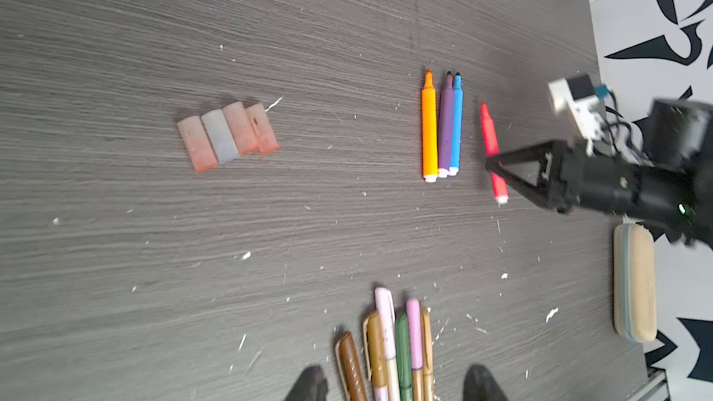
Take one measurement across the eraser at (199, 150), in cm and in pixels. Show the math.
True span ~ 3.7 cm
Edge pixels: (187, 118), (207, 169)
Span in the image = sqrt((207 - 187)**2 + (169 - 118)**2) = 55 px
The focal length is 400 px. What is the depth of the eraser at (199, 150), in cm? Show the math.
Distance = focal length * true span / span in the image = 400 * 3.7 / 55 = 26.9 cm
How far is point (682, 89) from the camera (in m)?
0.73
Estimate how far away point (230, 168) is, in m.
0.30
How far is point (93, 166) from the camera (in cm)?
25.2
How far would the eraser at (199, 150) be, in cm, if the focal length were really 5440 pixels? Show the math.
Distance = focal length * true span / span in the image = 5440 * 3.7 / 55 = 366.0 cm
